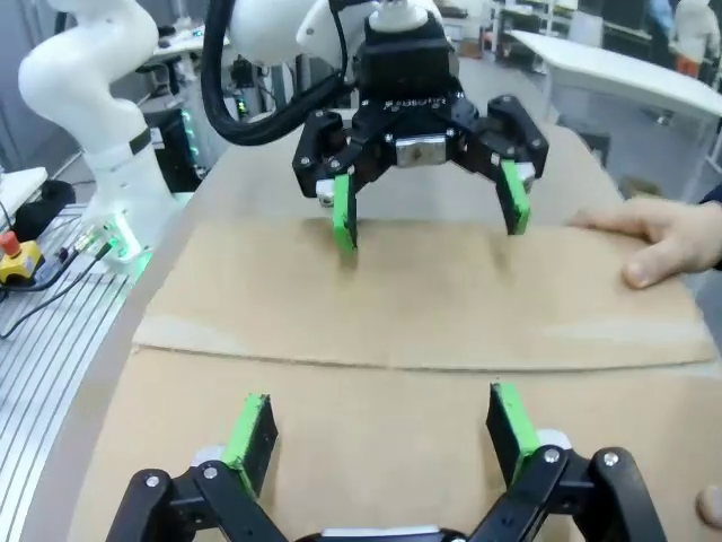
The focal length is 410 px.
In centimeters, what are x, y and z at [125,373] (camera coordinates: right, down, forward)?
(-11.9, 4.7, 17.9)

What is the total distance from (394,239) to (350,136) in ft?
0.249

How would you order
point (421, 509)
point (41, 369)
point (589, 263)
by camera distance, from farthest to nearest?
point (41, 369)
point (589, 263)
point (421, 509)

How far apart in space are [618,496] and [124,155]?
2.098 ft

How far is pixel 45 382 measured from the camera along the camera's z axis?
44.8 centimetres

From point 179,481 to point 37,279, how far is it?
730 mm

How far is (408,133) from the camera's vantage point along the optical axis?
24.5 cm

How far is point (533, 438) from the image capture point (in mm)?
102

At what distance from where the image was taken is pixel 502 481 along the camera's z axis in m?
0.133

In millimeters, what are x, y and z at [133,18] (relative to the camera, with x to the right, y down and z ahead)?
(-333, -380, 445)

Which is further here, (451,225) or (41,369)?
(41,369)

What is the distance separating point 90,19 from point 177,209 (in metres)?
0.355

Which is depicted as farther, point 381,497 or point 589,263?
point 589,263

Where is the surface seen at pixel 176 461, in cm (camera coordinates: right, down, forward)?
(-7.4, 7.2, 14.1)

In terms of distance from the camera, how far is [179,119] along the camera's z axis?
5.876 feet

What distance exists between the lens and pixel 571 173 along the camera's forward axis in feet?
1.756

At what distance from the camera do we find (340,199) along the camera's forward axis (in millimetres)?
215

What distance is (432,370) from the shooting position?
0.185 metres

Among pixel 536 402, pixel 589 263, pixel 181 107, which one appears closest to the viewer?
pixel 536 402

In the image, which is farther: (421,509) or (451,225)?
(451,225)

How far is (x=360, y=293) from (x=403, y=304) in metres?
0.024

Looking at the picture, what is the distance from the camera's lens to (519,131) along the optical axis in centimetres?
23.1

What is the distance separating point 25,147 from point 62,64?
290.7 cm
